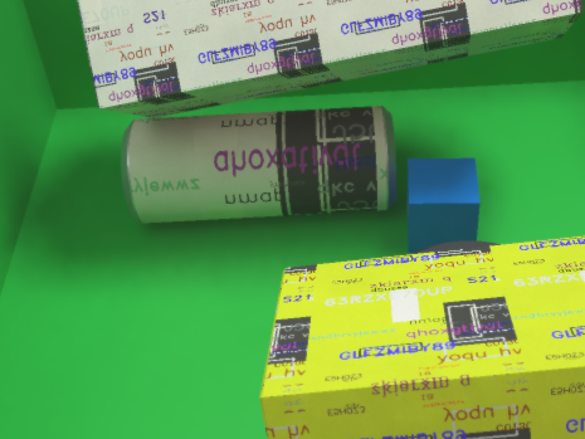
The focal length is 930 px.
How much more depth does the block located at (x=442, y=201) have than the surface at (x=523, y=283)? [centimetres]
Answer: 18.2cm
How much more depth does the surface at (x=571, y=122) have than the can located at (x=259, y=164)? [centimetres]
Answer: 7.6cm
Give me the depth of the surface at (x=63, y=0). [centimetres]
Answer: 52.4cm
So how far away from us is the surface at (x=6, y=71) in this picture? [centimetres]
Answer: 49.1cm
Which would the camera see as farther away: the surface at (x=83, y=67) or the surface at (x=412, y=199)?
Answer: the surface at (x=83, y=67)
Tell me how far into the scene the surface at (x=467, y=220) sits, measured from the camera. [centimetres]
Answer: 44.3cm
